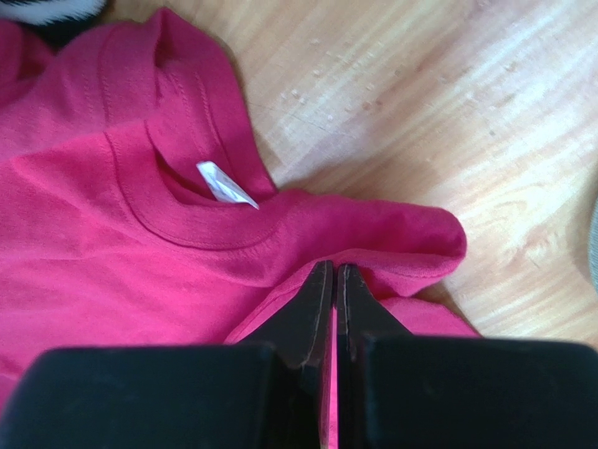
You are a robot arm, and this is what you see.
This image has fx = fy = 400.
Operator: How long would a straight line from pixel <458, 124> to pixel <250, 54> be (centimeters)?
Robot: Around 10 cm, point to point.
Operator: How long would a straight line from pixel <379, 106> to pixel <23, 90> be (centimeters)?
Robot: Around 14 cm, point to point.
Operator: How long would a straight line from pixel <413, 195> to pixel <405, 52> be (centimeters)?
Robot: Around 7 cm, point to point.
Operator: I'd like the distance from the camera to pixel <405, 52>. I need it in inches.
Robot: Depth: 6 in.
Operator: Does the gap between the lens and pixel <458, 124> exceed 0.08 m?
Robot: Yes
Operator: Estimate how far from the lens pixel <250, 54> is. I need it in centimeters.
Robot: It's 18 cm away.
